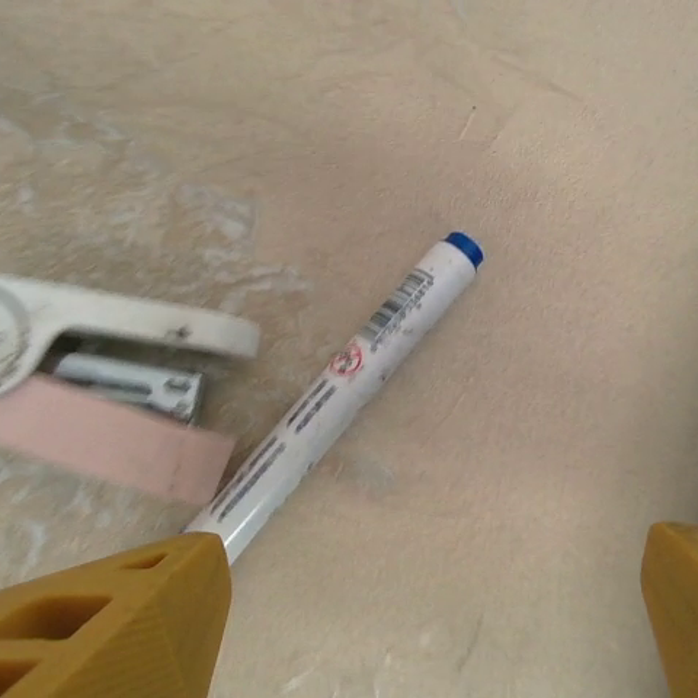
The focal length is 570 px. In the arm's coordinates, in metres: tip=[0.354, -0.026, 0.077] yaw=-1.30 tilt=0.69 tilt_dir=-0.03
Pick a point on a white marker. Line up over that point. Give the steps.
White marker: at (362, 367)
Spot straight below the gripper: (377, 517)
Offset right in the picture ≈ -0.007 m
Offset up in the picture ≈ 0.037 m
Picture right, in the arm's axes = (cos(yaw), sin(yaw)) = (cos(-1.30), sin(-1.30)) = (0.267, -0.964)
Picture up, in the arm's axes = (-sin(yaw), cos(yaw)) = (0.964, 0.267)
Move = offset right * picture right + offset up * picture up = -0.007 * (0.267, -0.964) + 0.037 * (0.964, 0.267) = (0.034, 0.017) m
Target = tip + move = (0.354, -0.026) + (0.034, 0.017) = (0.388, -0.009) m
Length of the move = sqrt(0.034^2 + 0.017^2) = 0.038 m
Already lined up (within 0.02 m)? 0.038 >= 0.02, so no
